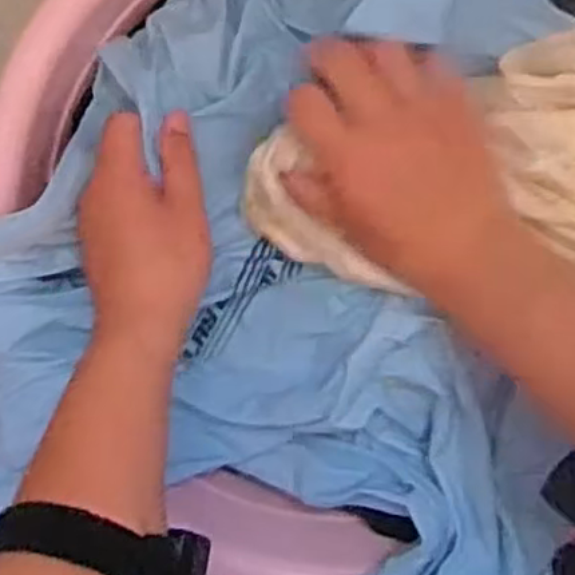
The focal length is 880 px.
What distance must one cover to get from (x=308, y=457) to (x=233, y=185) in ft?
0.533

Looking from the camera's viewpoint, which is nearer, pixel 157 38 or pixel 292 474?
pixel 157 38

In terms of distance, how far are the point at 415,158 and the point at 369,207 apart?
0.035 m

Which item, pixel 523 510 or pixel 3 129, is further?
pixel 523 510

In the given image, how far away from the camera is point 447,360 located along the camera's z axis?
0.464m

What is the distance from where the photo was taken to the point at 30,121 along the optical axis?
44.9 cm

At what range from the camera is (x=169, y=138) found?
447 millimetres

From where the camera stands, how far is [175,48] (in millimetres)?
461

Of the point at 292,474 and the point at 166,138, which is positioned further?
the point at 292,474

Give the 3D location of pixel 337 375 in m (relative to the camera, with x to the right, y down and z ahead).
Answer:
(0.026, 0.045, 0.472)

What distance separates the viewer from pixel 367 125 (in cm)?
41.8

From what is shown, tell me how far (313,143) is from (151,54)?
0.106m

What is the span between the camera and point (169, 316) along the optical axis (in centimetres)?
41.3

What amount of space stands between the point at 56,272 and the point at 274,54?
0.554ft

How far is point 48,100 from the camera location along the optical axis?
1.502 feet

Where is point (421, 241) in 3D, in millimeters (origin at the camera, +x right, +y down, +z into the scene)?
(64, -23, 420)

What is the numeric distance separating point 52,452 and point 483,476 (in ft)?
0.782

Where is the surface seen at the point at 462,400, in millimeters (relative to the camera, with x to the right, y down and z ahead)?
(93, 59, 480)

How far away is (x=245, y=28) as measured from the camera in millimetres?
471

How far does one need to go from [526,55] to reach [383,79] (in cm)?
7.7

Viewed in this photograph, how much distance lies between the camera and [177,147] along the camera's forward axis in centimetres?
44.6
